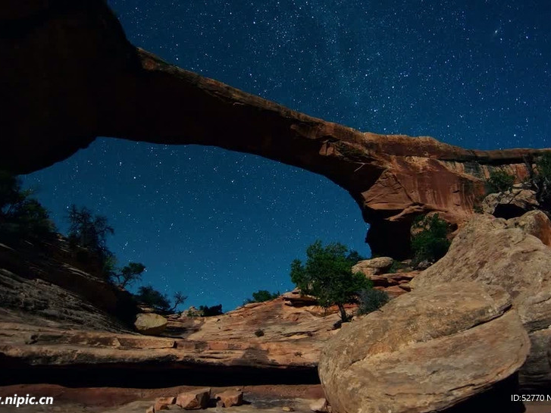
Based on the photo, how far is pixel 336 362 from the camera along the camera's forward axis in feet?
18.0

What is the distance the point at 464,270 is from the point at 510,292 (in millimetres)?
2474

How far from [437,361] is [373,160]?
29142 millimetres

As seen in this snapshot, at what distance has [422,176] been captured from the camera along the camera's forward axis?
1324 inches

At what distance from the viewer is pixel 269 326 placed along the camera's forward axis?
83.2 feet

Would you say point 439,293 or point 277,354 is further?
point 277,354

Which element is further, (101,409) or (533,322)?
(101,409)

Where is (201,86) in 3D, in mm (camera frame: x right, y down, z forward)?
(-5161, -8402, 24469)

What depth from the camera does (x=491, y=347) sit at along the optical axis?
4.56 meters

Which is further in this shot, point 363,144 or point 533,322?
point 363,144

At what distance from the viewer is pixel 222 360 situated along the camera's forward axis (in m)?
9.44

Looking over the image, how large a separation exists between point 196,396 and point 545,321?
6499 millimetres

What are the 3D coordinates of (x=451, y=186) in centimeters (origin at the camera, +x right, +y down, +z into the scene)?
(1743, -196, 3406)

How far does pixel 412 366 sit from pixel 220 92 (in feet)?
78.1

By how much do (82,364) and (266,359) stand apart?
4.62m

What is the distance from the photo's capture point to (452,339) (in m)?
5.10

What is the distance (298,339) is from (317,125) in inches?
758

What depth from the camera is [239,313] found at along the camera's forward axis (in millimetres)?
33446

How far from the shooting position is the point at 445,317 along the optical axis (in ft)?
17.8

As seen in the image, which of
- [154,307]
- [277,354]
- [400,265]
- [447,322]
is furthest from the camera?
[154,307]

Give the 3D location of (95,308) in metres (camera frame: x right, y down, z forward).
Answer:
(-8.08, 4.58, 15.85)

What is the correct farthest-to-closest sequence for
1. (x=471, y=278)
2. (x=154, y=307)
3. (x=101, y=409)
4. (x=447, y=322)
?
1. (x=154, y=307)
2. (x=471, y=278)
3. (x=101, y=409)
4. (x=447, y=322)

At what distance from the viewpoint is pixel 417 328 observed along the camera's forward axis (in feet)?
17.8
